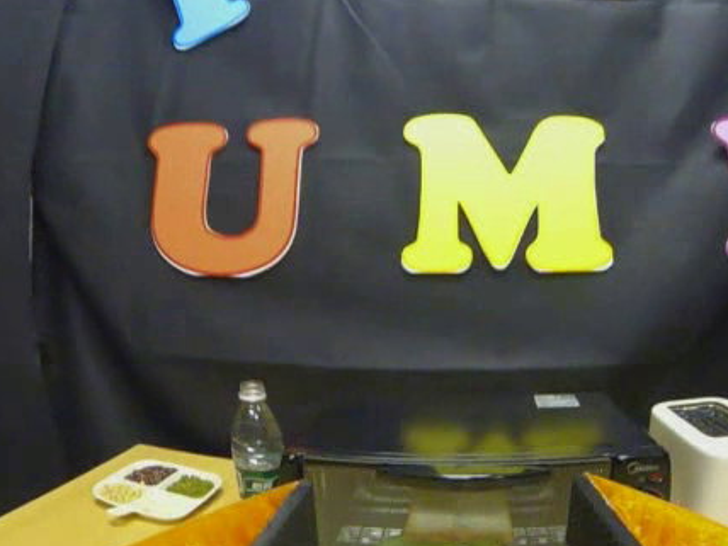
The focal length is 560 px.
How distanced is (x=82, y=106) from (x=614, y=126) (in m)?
0.928

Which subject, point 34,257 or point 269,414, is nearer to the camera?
point 269,414

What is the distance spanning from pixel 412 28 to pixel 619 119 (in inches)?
15.49

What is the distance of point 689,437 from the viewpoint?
452 mm

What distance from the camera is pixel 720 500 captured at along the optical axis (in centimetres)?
39.3

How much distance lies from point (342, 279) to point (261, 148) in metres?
0.276

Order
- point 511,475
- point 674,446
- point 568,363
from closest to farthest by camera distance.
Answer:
point 511,475, point 674,446, point 568,363

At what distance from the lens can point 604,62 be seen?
0.793 meters

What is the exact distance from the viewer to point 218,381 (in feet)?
2.738

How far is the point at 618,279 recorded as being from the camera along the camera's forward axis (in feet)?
2.504

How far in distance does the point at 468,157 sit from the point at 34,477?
98.1 centimetres

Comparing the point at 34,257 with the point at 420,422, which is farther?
the point at 34,257

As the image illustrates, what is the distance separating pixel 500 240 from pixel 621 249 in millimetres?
191

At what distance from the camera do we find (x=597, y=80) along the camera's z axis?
796mm

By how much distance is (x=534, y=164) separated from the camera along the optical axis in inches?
31.39

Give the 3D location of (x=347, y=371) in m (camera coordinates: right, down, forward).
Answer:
(-0.027, 0.168, 0.807)

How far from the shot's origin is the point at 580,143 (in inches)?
30.99

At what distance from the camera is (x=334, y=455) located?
0.407m

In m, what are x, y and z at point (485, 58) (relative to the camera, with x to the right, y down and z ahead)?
(0.192, -0.405, 0.821)

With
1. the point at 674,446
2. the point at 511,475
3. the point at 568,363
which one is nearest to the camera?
the point at 511,475

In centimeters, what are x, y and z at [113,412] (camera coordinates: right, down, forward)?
(-45.6, 28.1, 87.1)

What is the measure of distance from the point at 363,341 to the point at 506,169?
372mm
